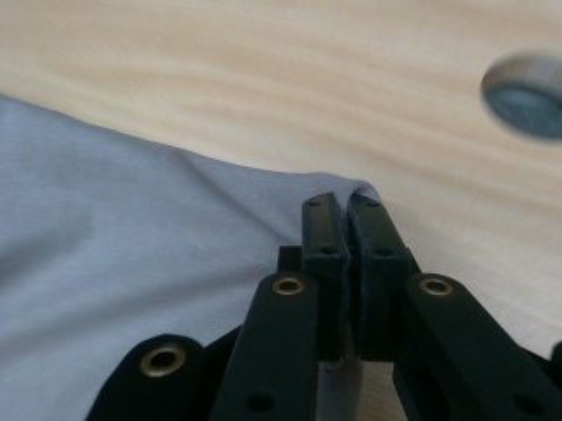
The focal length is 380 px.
The camera is separated from the fabric @ column 227, row 221 by 0.129 metres.
The surface at column 172, row 57 and the surface at column 137, row 151 differ in depth, and the closer of them is the surface at column 137, row 151.
Relative to the camera, the surface at column 223, row 128 sits at a depth of 0.169 metres.
The surface at column 353, row 295 and the surface at column 125, row 285 differ in depth, and the closer of them is the surface at column 353, row 295.
The actual distance between the fabric @ column 227, row 221 and the surface at column 125, row 285 is close to 0.038 metres.
The picture puts the surface at column 510, row 311 at a depth of 0.120 metres.
